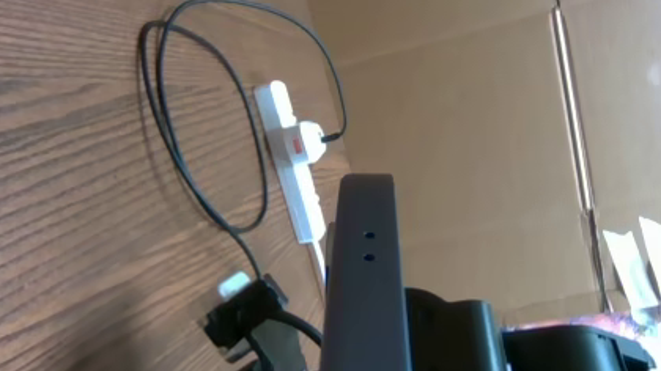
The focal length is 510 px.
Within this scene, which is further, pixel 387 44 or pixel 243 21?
pixel 387 44

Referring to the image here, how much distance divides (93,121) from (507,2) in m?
0.787

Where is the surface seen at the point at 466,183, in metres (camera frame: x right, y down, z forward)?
(0.267, -0.004, 0.988)

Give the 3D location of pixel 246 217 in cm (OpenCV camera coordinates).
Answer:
(-8.5, 3.4, 53.4)

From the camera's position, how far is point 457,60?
3.121 feet

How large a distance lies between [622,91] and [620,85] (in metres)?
0.012

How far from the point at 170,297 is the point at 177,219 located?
0.214 ft

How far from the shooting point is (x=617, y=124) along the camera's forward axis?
2.941ft

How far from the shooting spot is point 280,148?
63.2 cm

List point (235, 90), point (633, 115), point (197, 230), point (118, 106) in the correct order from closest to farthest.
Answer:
point (118, 106), point (197, 230), point (235, 90), point (633, 115)

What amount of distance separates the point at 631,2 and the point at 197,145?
0.797 metres

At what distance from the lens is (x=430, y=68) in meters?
0.967

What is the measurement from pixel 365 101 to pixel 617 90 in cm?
46.0

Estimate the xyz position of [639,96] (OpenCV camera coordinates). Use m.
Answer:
(0.552, -0.159, 0.880)

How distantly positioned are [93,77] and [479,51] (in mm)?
742

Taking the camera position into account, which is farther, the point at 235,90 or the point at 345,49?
the point at 345,49

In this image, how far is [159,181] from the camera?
404mm

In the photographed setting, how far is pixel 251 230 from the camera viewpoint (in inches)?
21.22

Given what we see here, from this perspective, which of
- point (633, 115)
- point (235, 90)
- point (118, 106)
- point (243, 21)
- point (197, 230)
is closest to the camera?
point (118, 106)

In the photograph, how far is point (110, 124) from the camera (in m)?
0.367

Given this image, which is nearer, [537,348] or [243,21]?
[537,348]

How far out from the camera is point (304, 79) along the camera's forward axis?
33.55 inches

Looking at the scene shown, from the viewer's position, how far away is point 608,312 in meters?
0.960
